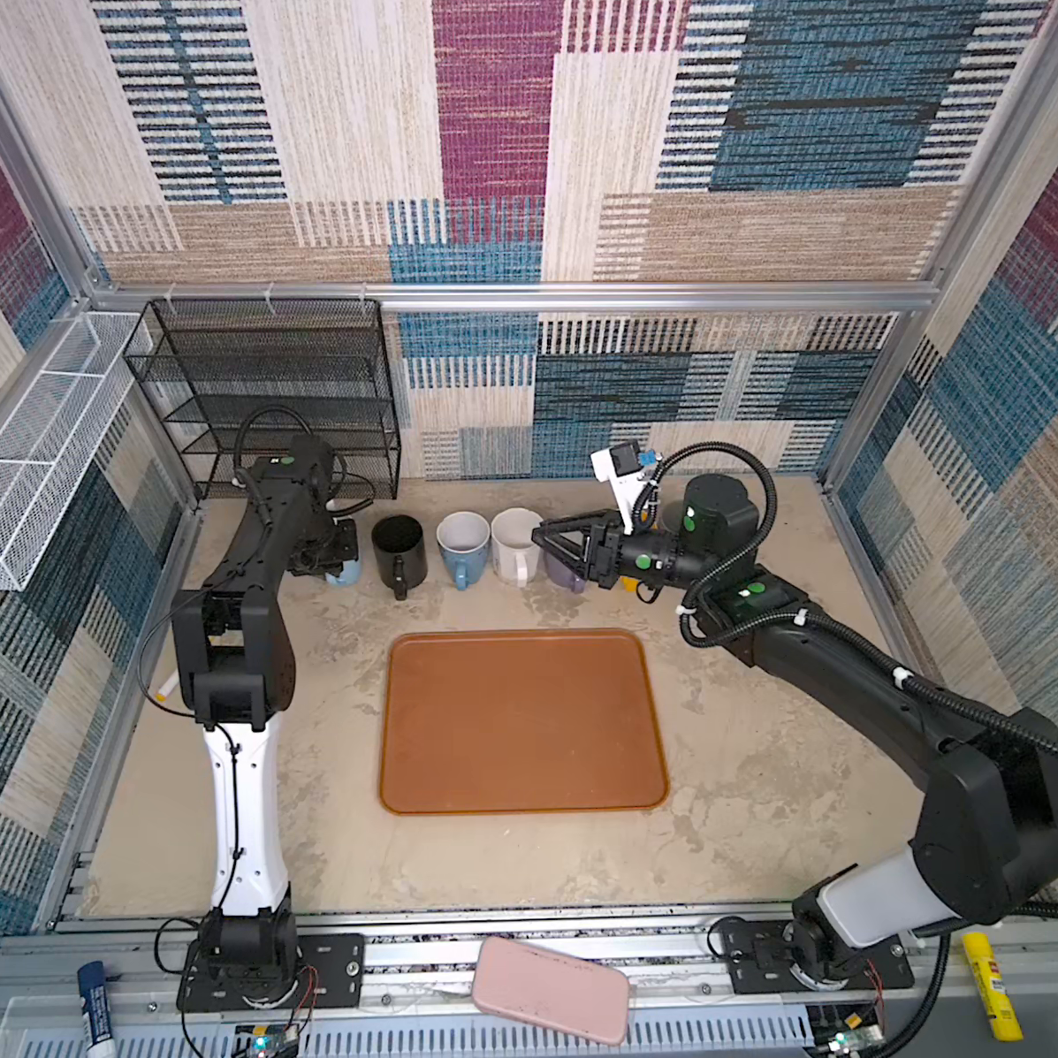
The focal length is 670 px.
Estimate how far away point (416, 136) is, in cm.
80.8
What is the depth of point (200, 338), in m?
1.03
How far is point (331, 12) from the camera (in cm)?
71.3
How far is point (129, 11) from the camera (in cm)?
71.0
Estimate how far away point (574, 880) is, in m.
0.81
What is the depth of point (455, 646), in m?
1.02
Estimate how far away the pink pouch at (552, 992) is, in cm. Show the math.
Physical size ~ 16.8 cm
Opposite edges: (475, 971), (630, 1012)
Size in the image = sqrt((630 - 475)**2 + (1012 - 971)**2) = 160 px
Distance = focal length * physical size / size in the image = 670 * 16.8 / 160 = 70.3 cm
